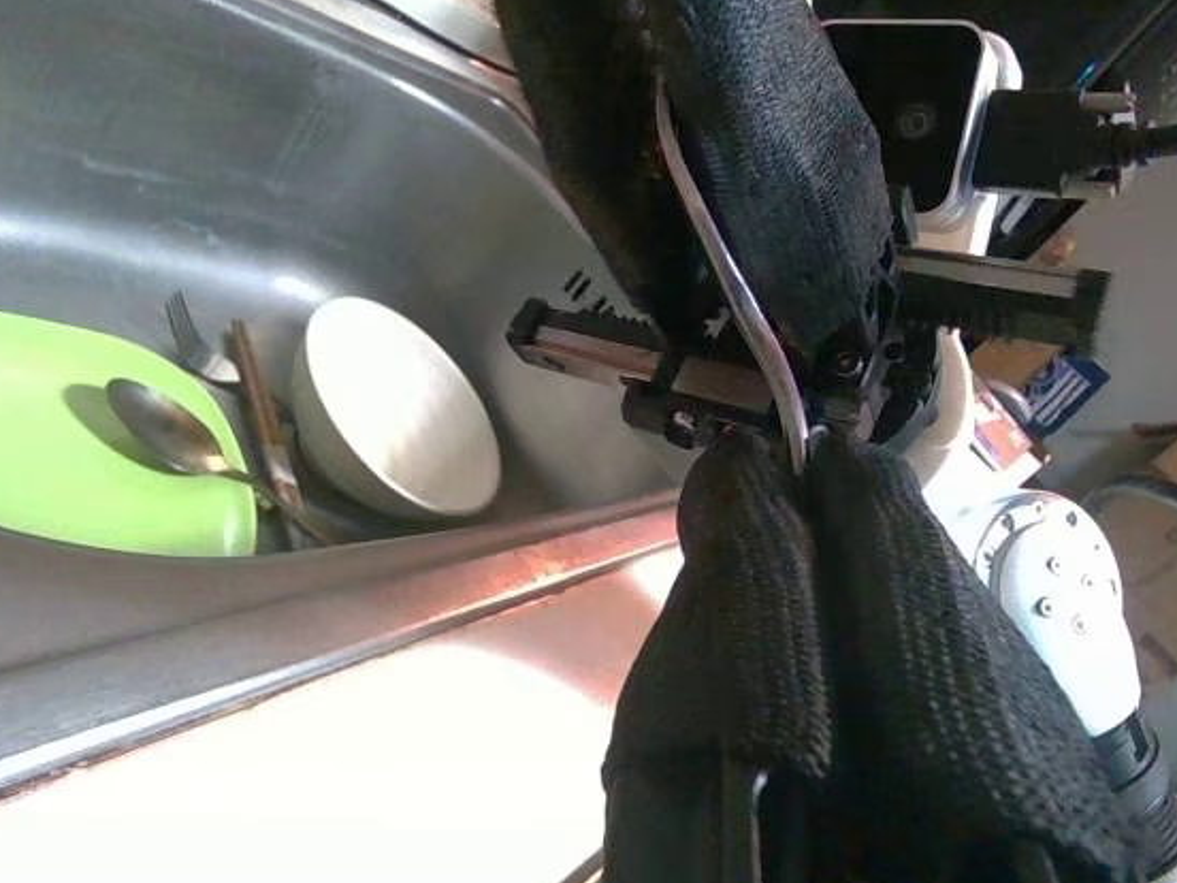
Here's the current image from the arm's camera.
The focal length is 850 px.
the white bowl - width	15.5 cm.
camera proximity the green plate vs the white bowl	The green plate.
